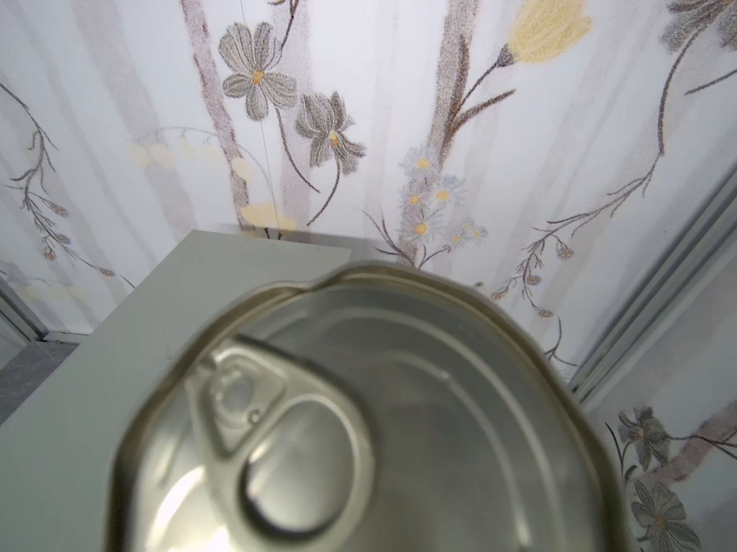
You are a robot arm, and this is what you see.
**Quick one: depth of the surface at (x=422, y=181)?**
Approx. 44.2 cm.

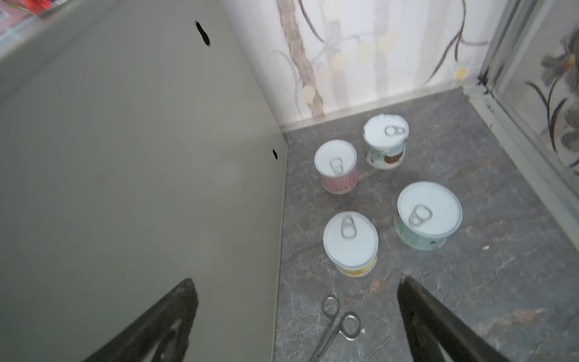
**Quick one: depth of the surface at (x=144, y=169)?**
Approx. 14.7 cm.

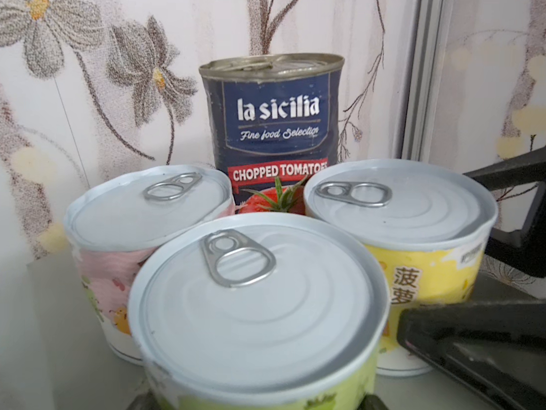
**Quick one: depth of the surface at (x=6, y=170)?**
Approx. 27.9 cm.

